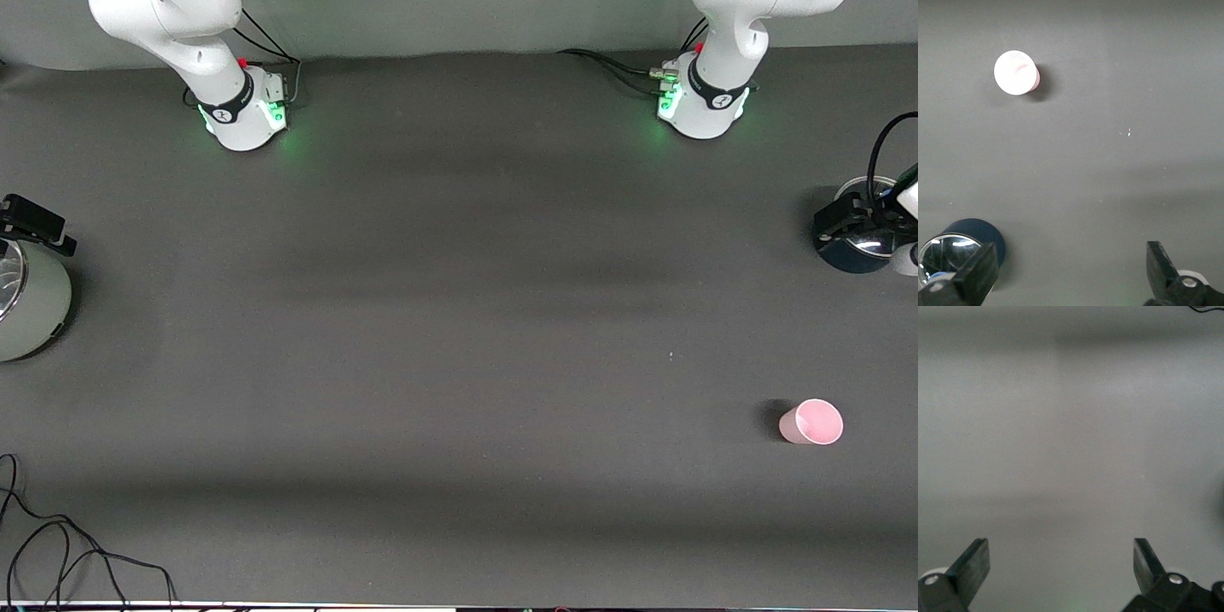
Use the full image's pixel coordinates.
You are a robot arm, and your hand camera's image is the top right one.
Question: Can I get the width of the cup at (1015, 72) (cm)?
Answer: 7.7 centimeters

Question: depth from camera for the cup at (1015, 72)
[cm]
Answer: 48.1 centimeters

